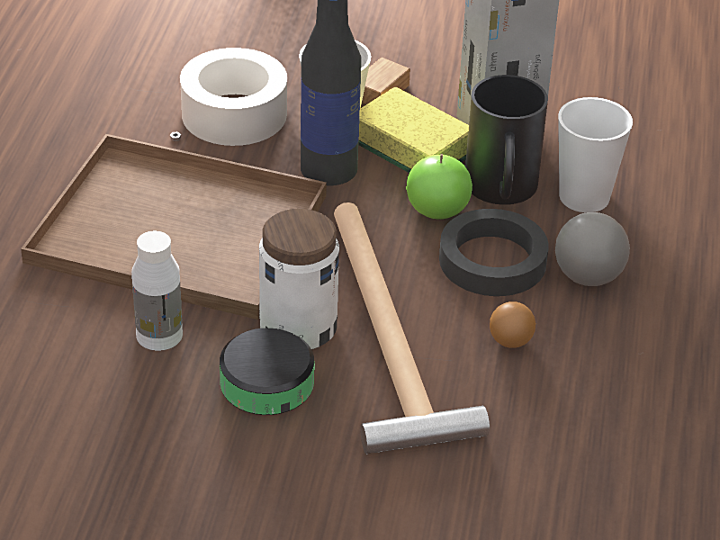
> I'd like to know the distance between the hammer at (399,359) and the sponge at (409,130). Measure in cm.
34 cm
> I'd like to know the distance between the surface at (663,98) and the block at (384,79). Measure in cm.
31 cm
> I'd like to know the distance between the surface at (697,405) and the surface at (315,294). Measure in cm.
36 cm
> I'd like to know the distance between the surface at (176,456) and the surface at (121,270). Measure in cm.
25 cm
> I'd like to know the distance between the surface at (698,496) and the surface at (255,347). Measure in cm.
41 cm
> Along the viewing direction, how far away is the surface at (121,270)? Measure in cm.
173 cm
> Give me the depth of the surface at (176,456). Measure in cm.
155 cm
